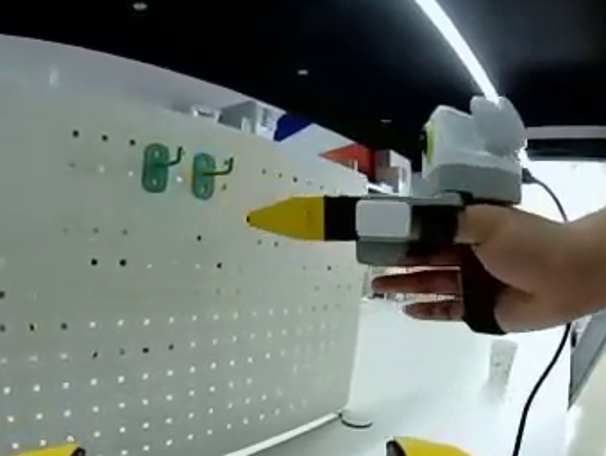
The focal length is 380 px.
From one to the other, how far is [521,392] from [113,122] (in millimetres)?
843

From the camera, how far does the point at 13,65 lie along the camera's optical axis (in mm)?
1947

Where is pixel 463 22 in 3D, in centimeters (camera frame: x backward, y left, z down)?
(-259.4, -139.2, -170.0)

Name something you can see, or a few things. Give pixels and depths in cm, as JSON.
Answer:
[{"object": "white pegboard", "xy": [13, 283], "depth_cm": 21.6}]

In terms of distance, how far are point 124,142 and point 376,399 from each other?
0.576 meters

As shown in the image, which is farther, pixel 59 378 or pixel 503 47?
pixel 503 47

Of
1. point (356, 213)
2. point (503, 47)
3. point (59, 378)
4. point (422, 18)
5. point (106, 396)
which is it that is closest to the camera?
point (356, 213)

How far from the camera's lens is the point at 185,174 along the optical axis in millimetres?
334

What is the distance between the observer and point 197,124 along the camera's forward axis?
343 mm

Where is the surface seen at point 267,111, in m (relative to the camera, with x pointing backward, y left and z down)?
(-3.298, 0.293, -1.051)

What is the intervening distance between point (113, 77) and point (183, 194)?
284.6 cm

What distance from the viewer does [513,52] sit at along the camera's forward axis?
287.8 cm

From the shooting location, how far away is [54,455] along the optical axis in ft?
0.245

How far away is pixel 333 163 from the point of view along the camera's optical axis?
0.510m

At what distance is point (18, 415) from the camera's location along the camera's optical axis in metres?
0.208

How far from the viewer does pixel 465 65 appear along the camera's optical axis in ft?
8.967

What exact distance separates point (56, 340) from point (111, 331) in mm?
50

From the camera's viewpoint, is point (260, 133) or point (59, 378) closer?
point (59, 378)
